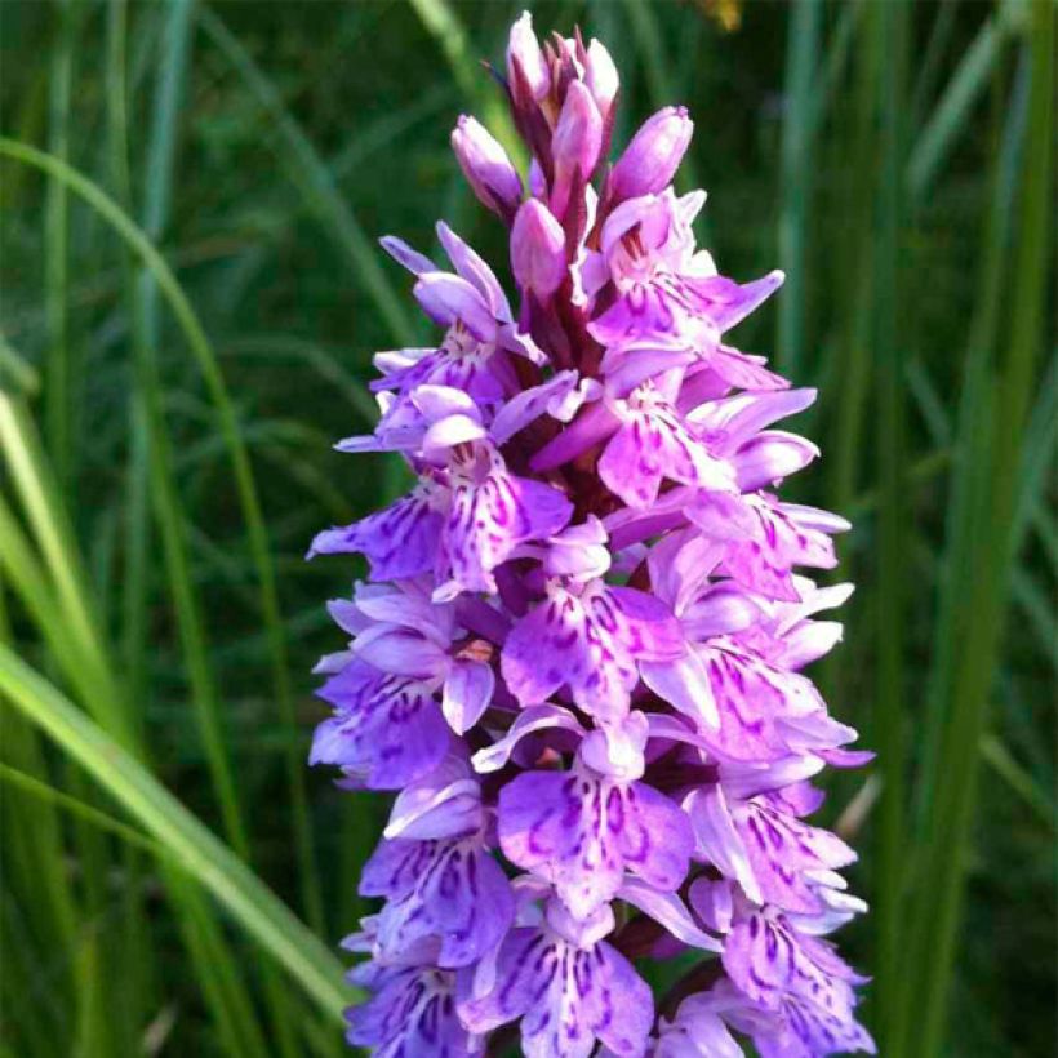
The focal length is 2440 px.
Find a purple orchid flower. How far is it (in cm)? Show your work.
Position in the image: (588, 634)
Endpoints: (565, 38), (612, 1052)
Apparent span = √((612 - 565)² + (1052 - 38)²) = 1015 px
Physical span ≈ 7.0 cm
Distance from the camera = focal length · physical span / apparent span = 2440 · 7.0 / 1015 = 16.8 cm
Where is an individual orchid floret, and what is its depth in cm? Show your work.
Position in the image: (592, 834)
Endpoints: (499, 816), (690, 852)
Apparent span = √((690 - 499)² + (852 - 816)²) = 194 px
Physical span ≈ 1.3 cm
Distance from the camera = focal length · physical span / apparent span = 2440 · 1.3 / 194 = 16.4 cm
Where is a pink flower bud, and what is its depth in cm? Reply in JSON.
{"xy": [574, 142], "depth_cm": 16.6}
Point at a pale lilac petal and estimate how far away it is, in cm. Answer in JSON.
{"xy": [390, 538], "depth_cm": 16.8}
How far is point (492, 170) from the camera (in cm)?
17.2
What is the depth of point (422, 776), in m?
0.166
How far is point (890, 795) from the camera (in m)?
0.198
